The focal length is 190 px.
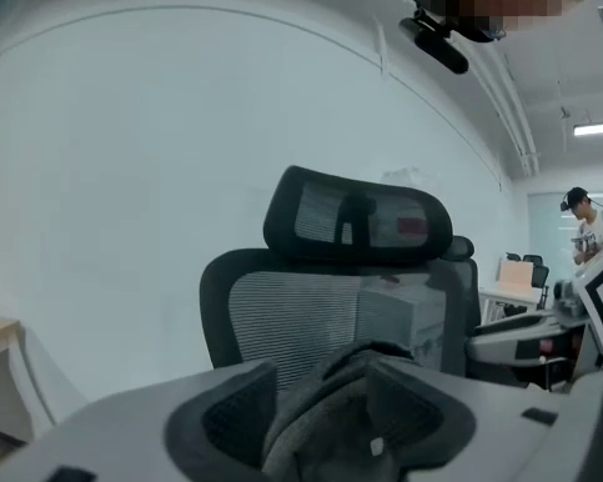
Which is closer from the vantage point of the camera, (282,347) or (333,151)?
(282,347)

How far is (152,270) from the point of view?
46.7 centimetres

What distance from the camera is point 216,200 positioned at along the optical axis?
0.555 metres

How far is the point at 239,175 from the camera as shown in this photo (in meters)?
0.586

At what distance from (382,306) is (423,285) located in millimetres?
112

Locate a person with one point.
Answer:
[589,220]

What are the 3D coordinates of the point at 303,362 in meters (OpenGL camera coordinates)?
(0.001, -0.192, -0.260)

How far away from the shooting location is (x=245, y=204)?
1.931 ft

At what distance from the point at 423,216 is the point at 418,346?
0.831 feet

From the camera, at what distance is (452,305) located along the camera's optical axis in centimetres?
32.3

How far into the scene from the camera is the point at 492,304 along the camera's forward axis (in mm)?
1002

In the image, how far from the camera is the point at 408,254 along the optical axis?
33.2cm

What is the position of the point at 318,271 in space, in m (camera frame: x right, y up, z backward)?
(0.028, -0.049, -0.298)

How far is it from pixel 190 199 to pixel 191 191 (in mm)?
23

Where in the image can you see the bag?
[338, 463]

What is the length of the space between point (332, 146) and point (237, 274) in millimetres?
663

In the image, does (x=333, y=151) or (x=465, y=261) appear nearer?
(x=333, y=151)

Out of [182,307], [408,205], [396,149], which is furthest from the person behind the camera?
[396,149]

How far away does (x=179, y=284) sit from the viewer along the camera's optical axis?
49.3cm
